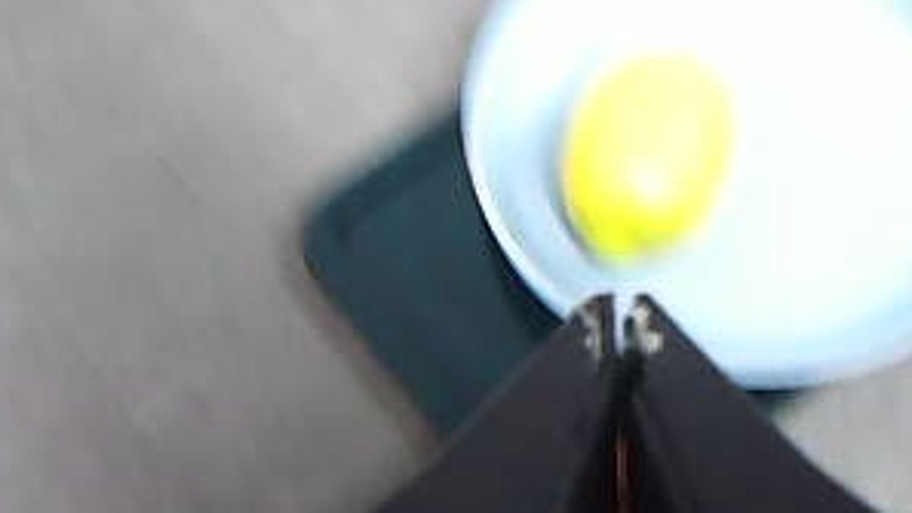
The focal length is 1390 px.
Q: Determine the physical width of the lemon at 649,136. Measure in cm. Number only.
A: 5.6
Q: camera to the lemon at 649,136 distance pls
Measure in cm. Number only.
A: 45.5
